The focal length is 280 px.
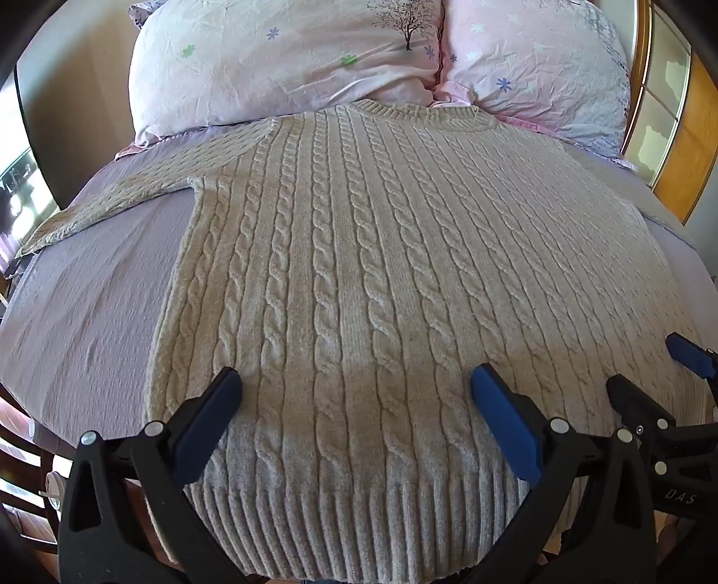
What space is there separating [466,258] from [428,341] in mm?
52

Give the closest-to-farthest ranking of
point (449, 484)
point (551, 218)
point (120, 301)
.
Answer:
point (449, 484) → point (120, 301) → point (551, 218)

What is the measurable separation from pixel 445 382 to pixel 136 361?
13.7cm

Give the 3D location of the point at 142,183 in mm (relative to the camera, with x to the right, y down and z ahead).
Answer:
(-209, -117, 189)

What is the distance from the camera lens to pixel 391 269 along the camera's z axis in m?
0.125

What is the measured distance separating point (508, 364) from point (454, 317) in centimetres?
3.1

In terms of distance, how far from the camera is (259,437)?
0.278 ft

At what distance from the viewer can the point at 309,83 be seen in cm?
22.8

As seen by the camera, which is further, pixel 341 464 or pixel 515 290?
pixel 515 290

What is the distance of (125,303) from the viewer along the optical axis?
4.61 inches

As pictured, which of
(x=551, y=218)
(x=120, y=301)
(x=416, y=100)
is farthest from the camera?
(x=416, y=100)

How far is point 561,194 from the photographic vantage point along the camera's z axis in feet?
0.579

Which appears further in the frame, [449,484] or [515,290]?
[515,290]

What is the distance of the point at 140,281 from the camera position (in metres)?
0.126

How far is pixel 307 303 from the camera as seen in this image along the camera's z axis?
0.115 meters

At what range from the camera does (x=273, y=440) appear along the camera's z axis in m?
0.085

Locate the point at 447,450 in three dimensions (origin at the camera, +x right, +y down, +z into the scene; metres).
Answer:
(0.031, 0.050, 0.083)

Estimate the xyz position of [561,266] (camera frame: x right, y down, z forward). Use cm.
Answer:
(11.9, -2.2, 13.1)

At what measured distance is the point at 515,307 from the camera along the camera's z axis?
11.5 cm

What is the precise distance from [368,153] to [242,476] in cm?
21.1

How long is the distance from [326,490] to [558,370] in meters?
0.106

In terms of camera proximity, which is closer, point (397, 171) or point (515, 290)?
point (515, 290)

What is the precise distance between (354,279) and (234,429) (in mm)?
79
